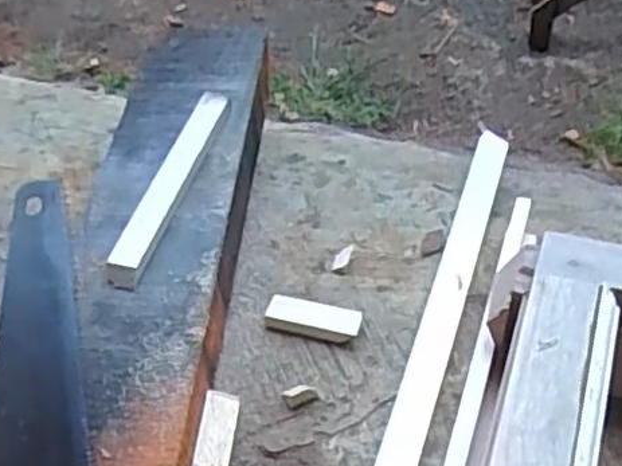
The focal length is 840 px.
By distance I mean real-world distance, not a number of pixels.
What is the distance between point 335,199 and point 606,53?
1.817ft

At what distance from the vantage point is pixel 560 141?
3.353 ft

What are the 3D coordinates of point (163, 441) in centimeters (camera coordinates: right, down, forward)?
(-9.8, 13.9, 54.8)

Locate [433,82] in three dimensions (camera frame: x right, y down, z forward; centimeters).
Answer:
(16.1, -19.4, 112.9)

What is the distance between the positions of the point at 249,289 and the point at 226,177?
9.8cm

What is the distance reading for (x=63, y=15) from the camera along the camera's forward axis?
1.287 m

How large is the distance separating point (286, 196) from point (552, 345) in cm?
35.1

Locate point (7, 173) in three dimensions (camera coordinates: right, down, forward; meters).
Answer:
(-0.304, -0.057, 0.852)

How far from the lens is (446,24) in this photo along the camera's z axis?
1.224m

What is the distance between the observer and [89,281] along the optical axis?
654mm

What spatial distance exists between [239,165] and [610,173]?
433 mm

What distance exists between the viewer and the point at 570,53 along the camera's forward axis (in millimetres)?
1162

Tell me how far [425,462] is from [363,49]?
2.323 ft

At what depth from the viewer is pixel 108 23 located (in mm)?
1261

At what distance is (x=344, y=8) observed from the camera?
1.242 m

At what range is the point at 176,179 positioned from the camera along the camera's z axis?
0.723 m

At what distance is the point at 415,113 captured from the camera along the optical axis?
1.086 meters
